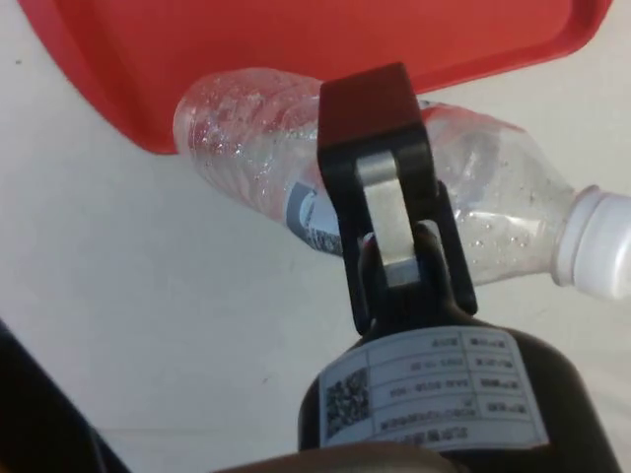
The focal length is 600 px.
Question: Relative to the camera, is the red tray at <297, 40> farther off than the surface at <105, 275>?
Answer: no

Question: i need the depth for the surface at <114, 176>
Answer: about 50.7 centimetres

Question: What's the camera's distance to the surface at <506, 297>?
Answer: about 60.8 centimetres

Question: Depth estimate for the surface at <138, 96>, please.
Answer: about 45.6 centimetres

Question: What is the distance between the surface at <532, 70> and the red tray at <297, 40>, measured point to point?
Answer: about 17.8 centimetres

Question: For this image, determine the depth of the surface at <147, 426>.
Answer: about 73.0 centimetres

